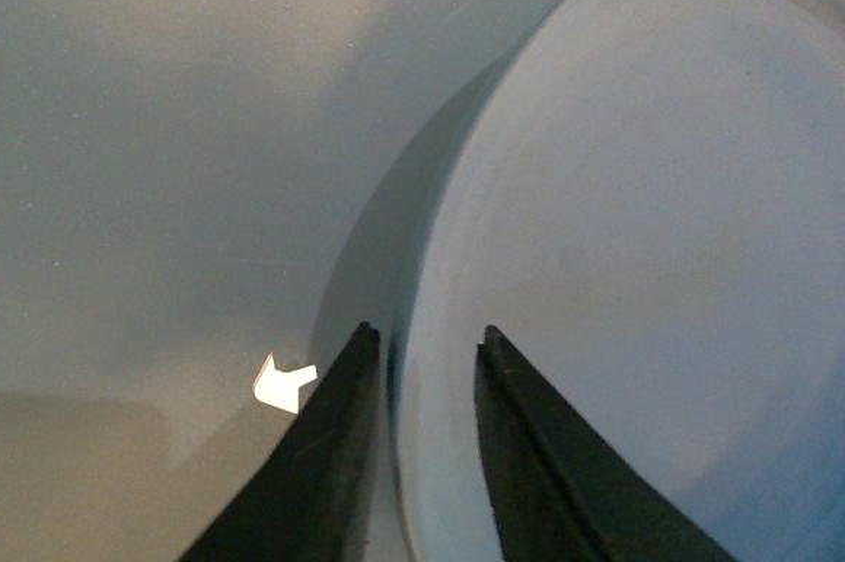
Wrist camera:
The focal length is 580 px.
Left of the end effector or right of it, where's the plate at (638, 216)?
Right
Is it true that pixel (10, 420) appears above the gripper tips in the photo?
No
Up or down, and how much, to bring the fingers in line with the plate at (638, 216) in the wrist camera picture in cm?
Up 0.1 cm
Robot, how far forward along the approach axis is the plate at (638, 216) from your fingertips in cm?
4.3 cm
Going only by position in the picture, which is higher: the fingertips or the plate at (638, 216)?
The plate at (638, 216)
